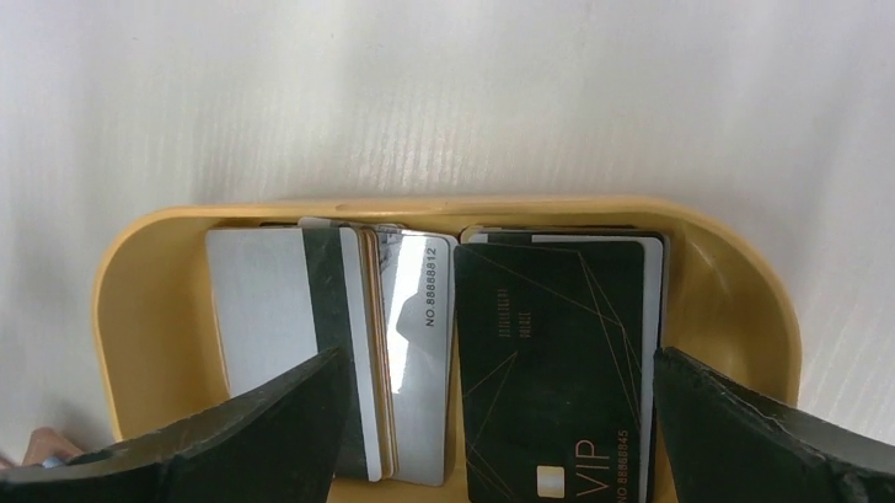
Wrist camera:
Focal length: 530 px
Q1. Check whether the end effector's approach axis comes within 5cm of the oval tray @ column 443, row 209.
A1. Yes

